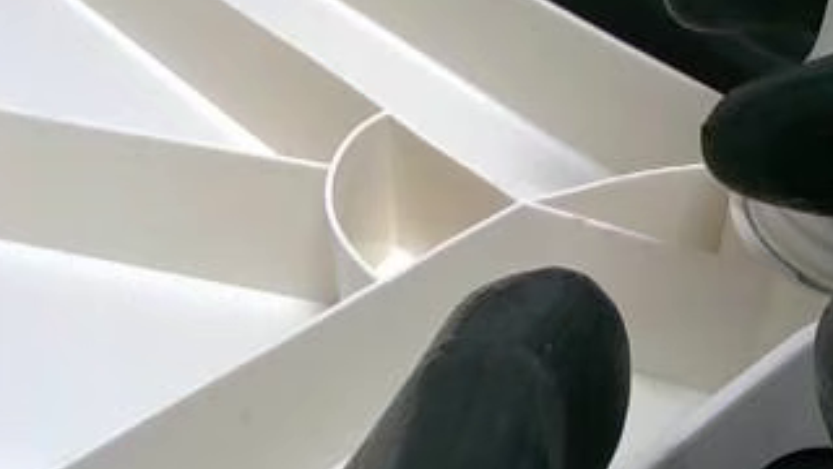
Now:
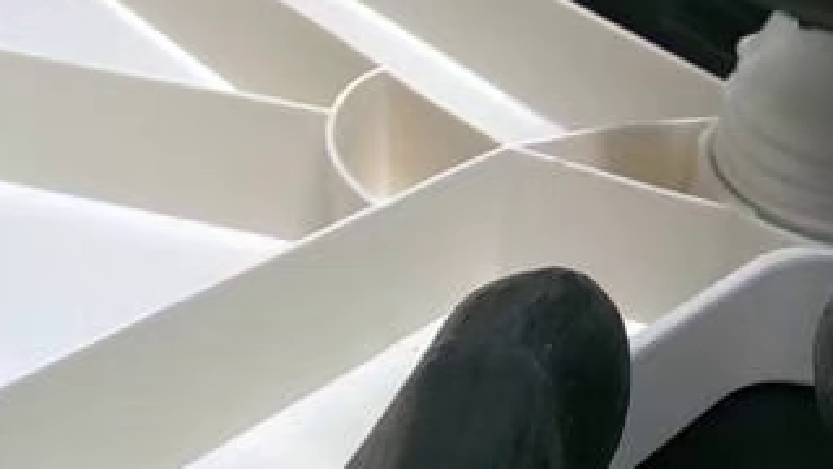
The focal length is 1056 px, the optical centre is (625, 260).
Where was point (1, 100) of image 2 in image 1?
out of view
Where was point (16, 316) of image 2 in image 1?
[11, 399]
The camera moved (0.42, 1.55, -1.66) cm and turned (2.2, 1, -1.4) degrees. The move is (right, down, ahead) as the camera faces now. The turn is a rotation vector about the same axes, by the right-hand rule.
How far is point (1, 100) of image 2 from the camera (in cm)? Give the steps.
In image 1: out of view, so can't triangulate
Depth ≈ 19.0 cm
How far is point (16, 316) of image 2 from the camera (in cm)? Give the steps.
In image 1: (11, 399)
Lens distortion: small
Corrected for the turn = (11, 399) rotated by (-2.2, -1, 1.4) degrees = (-21, 427)
Shift in y = 427 − 316 = 111 px
Pixels from centre = 427 − 260 = 167 px
Depth = (focal length × move down − pixels from centre × move ahead) ÷ shift = (1056 × 1.55 − 167 × (-1.66)) ÷ 111 = (1636.8 − (-277.22)) ÷ 111 = 1914.02 ÷ 111 = 17.2 cm
